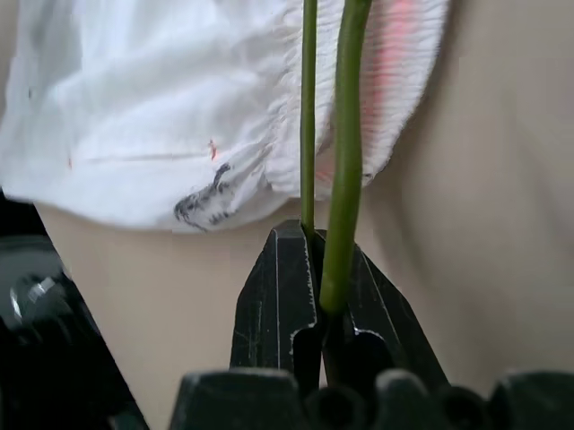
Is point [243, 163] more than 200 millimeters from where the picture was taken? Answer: no
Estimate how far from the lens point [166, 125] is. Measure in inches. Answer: 6.9 inches
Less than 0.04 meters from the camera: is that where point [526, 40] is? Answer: no
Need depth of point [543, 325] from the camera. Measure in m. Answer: 0.096 meters
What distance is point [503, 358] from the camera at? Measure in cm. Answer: 10.2 centimeters
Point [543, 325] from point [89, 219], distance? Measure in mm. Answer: 236 millimeters
